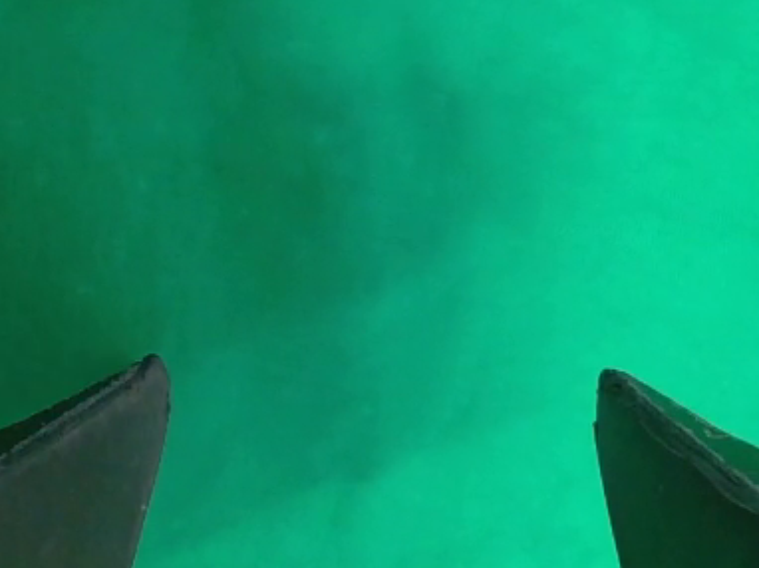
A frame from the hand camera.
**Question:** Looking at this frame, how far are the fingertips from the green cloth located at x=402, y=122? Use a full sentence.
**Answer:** The straight-line distance between the gripper tips and the green cloth located at x=402, y=122 is 2.4 in.

